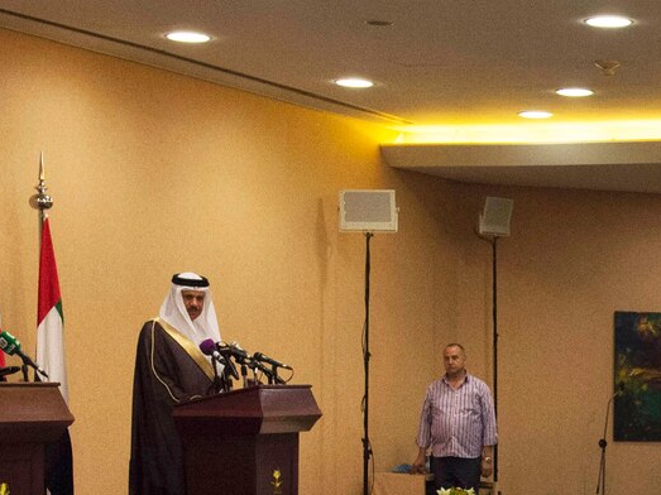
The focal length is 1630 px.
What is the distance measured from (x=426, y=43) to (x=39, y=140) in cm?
248

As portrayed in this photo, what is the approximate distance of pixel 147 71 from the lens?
436 inches

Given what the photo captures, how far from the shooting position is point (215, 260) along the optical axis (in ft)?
38.5

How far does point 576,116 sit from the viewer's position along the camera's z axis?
44.9 ft

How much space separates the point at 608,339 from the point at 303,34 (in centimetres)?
707

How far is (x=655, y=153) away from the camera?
13823 millimetres

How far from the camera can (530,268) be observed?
15.7 m

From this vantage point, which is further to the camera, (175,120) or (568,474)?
(568,474)

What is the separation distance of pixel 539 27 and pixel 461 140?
15.0 feet

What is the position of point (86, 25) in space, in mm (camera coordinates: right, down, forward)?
(-1459, -1326, 9750)

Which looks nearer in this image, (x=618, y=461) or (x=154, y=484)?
(x=154, y=484)

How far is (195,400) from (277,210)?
5160mm

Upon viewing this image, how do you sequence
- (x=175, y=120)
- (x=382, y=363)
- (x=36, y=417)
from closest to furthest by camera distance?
(x=36, y=417)
(x=175, y=120)
(x=382, y=363)

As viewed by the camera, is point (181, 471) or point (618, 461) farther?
point (618, 461)

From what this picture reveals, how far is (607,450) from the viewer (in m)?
16.0

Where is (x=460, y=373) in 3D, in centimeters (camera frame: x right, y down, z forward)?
(104, 100, 1305)

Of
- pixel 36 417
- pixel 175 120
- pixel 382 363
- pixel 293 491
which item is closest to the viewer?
pixel 36 417

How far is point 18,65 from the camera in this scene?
389 inches

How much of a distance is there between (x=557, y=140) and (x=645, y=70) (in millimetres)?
2923

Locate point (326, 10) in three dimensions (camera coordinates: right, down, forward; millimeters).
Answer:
(-22, -1339, 9234)

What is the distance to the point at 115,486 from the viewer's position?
10628mm

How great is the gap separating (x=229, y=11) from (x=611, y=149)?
551 centimetres

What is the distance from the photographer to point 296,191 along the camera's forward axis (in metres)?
12.8
